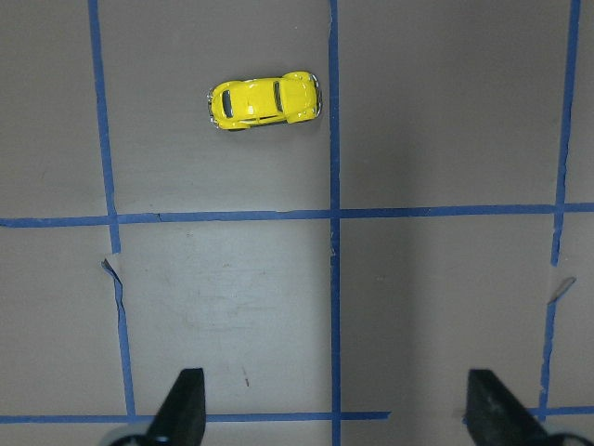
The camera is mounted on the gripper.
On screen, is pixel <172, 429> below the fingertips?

Yes.

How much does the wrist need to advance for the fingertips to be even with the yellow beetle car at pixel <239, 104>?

27.4 cm.

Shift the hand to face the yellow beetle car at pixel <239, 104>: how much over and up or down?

Left: 7.1 cm, up: 14.6 cm.

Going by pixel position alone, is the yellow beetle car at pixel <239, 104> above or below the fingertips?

Above.

